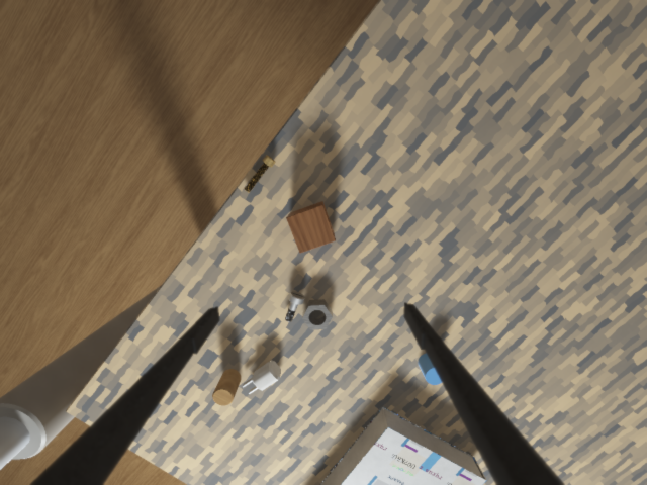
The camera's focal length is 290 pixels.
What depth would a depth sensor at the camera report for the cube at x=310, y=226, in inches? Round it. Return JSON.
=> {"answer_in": 12}
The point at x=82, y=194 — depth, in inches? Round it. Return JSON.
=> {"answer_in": 45}
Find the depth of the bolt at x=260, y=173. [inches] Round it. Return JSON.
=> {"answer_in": 13}
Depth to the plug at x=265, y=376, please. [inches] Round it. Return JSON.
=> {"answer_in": 14}
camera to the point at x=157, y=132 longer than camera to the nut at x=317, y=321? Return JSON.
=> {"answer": true}
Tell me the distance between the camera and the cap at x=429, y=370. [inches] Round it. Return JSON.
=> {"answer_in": 14}
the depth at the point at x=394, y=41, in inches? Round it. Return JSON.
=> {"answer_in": 12}
